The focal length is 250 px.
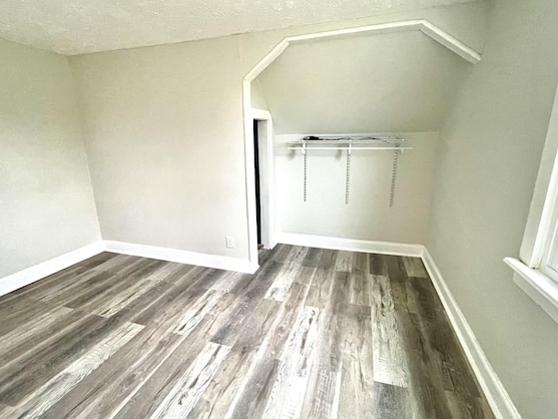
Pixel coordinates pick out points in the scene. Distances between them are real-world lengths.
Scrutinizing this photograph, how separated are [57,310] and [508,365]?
10.6ft

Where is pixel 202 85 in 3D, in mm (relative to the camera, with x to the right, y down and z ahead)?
(-739, -1215, 2450)

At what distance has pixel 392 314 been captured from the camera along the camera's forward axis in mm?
2102

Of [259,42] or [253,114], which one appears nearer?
[259,42]

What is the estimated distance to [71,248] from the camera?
3.08 m

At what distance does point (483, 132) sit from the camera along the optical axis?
1.64 m

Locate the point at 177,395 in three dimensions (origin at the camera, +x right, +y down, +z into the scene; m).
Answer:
(-0.57, 1.06, 1.49)

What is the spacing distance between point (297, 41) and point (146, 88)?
5.39 ft

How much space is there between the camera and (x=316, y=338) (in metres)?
1.87

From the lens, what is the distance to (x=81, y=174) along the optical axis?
3.11 meters

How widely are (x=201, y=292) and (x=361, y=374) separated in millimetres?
1549

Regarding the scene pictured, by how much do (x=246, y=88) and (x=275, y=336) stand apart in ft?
7.01

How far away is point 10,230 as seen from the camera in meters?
2.53

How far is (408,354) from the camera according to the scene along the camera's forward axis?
5.58 feet

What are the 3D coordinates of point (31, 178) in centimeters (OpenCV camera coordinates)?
(-252, -32, 264)

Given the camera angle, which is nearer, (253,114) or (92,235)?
(253,114)

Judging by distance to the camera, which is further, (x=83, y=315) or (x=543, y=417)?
(x=83, y=315)

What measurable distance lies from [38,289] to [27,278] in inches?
8.8

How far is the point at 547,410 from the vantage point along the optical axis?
100cm

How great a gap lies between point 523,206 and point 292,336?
5.30ft

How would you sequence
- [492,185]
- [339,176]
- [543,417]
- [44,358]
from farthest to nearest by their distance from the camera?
[339,176]
[44,358]
[492,185]
[543,417]

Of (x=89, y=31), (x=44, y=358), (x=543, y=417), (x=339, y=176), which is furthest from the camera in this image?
(x=339, y=176)

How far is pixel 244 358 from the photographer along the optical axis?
67.7 inches
